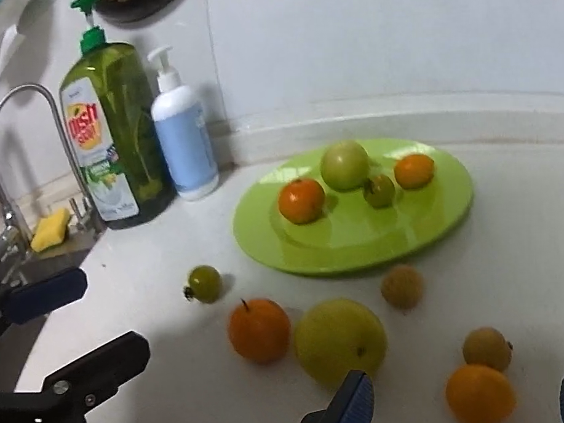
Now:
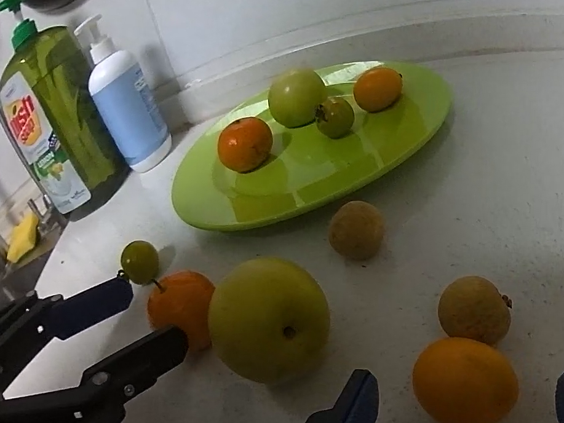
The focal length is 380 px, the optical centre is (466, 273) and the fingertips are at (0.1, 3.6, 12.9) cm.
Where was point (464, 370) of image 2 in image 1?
[481, 385]
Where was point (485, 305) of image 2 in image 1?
[495, 346]
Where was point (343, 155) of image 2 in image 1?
[382, 224]
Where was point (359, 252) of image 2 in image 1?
[404, 302]
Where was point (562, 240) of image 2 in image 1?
[554, 306]
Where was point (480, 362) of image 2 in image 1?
[492, 380]
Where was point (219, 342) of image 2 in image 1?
[304, 355]
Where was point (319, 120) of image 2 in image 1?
[366, 191]
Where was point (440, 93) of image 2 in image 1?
[464, 181]
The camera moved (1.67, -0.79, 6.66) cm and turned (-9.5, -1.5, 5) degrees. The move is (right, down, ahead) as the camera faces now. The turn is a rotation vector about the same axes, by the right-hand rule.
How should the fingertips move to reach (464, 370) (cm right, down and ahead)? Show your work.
Match in image 1: (481, 385)
Lens distortion: small
Corrected for the turn = (481, 385) rotated by (9.5, 1.5, -5) degrees = (497, 317)
Shift in y = 317 - 370 = -53 px
Pixels from centre = 317 - 273 = 44 px
Depth = (focal length * move down - pixels from centre * move ahead) / shift = (380 * (-0.79) - 44 * 6.66) / (-53) = (-300.2 - 293.04) / (-53) = -593.24 / (-53) = 11.2 cm
Right of the camera = (x - centre x) * depth / focal length = (464 - 466) * 11.2 / 380 = -0.1 cm
Down from the camera = (y - centre y) * depth / focal length = (370 - 273) * 11.2 / 380 = 2.9 cm
Offset = (right, down, depth) - fingertips = (-0.1, 2.9, 11.2) - (0.1, 3.6, 12.9) = (-0.2, -0.7, -1.7) cm
If I closed now, would that point be between the fingertips? maybe
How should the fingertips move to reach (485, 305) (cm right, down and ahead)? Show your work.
Match in image 1: (495, 346)
Lens distortion: small
Corrected for the turn = (495, 346) rotated by (9.5, 1.5, -5) degrees = (508, 279)
Shift in y = 279 - 305 = -26 px
Pixels from centre = 279 - 273 = 6 px
Depth = (focal length * move down - pixels from centre * move ahead) / shift = (380 * (-0.79) - 6 * 6.66) / (-26) = (-300.2 - 39.96) / (-26) = -340.16 / (-26) = 13.1 cm
Right of the camera = (x - centre x) * depth / focal length = (485 - 466) * 13.1 / 380 = 0.7 cm
Down from the camera = (y - centre y) * depth / focal length = (305 - 273) * 13.1 / 380 = 1.1 cm
Offset = (right, down, depth) - fingertips = (0.7, 1.1, 13.1) - (0.1, 3.6, 12.9) = (0.6, -2.5, 0.2) cm
If I closed now, would that point be between the fingertips? no
